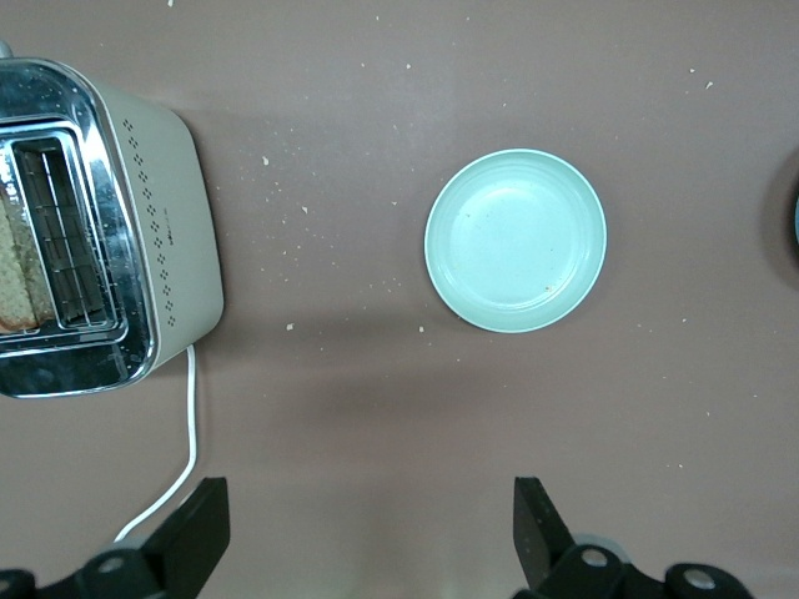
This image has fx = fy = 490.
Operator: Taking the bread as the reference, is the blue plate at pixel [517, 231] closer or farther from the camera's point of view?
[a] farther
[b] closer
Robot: [a]
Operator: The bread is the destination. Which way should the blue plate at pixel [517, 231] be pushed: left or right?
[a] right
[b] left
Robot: [b]
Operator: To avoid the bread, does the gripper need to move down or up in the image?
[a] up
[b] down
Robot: [b]
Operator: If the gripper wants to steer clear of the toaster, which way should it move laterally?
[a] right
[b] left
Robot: [a]
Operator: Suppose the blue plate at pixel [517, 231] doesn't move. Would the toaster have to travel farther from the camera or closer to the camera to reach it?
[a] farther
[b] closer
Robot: [a]
